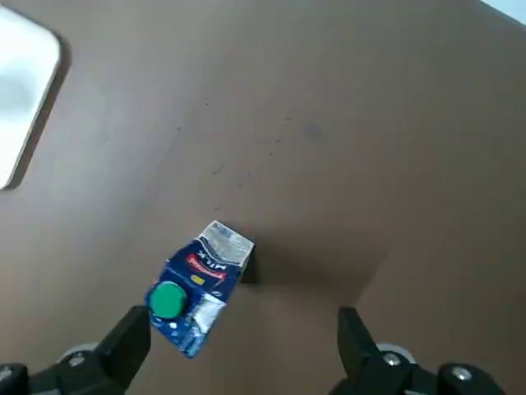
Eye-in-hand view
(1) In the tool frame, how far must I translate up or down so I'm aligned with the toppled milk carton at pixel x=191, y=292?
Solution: 0.049 metres down
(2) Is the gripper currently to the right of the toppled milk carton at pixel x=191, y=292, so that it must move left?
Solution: Yes
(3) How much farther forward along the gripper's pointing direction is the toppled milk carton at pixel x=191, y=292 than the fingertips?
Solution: 0.137 metres
